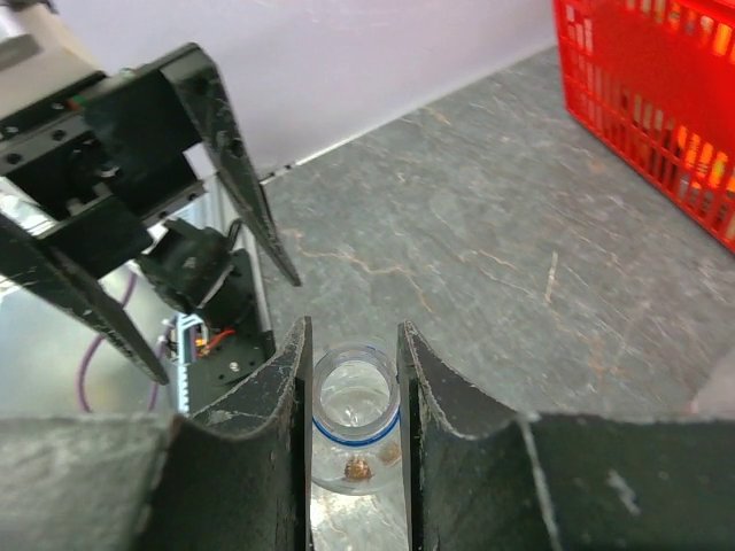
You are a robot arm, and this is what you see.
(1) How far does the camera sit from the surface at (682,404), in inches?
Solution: 14.5 inches
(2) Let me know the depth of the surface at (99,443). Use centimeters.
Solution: 3.3 centimeters
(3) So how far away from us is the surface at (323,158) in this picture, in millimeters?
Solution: 706 millimeters
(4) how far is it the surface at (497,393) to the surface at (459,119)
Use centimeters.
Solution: 41.4 centimeters
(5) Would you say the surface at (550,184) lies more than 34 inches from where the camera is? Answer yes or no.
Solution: no
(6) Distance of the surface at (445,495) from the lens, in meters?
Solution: 0.060 meters
